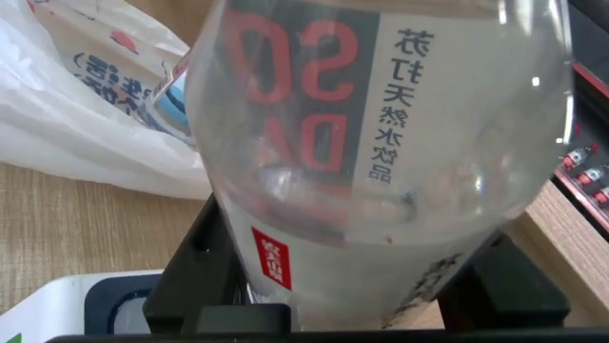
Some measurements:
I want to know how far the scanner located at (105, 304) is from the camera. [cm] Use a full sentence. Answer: The camera is separated from the scanner located at (105, 304) by 13.9 centimetres.
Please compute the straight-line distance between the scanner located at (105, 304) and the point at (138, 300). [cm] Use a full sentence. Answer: Taking depth into account, the scanner located at (105, 304) and the point at (138, 300) are 1.5 centimetres apart.
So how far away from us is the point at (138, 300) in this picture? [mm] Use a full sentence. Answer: The range from the camera to the point at (138, 300) is 151 millimetres.
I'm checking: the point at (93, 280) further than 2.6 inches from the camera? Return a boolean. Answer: True
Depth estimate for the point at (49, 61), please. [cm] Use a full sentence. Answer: The point at (49, 61) sits 16.2 centimetres from the camera.
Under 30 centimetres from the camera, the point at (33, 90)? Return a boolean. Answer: True
